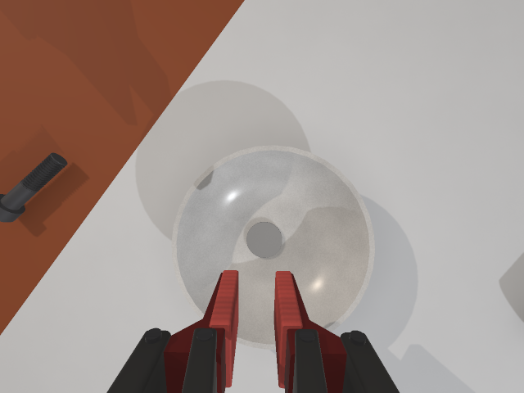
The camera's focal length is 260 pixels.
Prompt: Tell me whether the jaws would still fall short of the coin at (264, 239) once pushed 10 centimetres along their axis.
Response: No.

